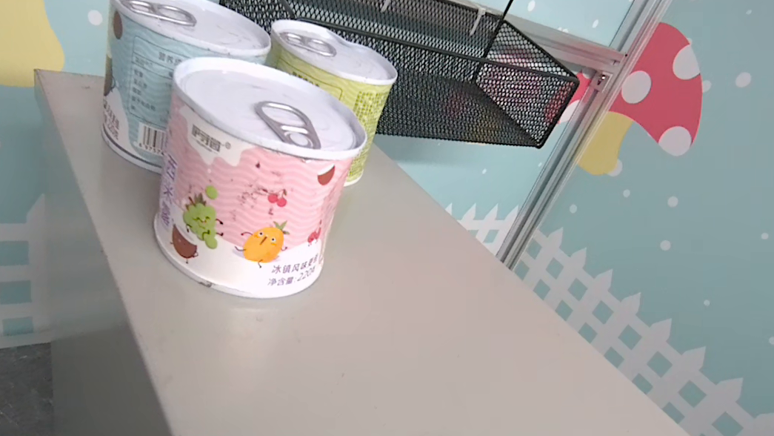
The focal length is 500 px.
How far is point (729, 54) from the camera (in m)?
0.712
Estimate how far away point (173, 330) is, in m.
0.173
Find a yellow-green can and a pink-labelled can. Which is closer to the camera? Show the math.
Yellow-green can: pixel (310, 53), depth ~ 27.4 cm
Pink-labelled can: pixel (266, 139), depth ~ 16.4 cm
Comparison: 16.4 < 27.4
Closer to the camera: pink-labelled can
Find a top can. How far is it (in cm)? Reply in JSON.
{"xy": [221, 21], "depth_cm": 25.3}
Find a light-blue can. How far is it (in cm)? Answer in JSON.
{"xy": [167, 24], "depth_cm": 22.2}
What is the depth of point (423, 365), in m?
0.203
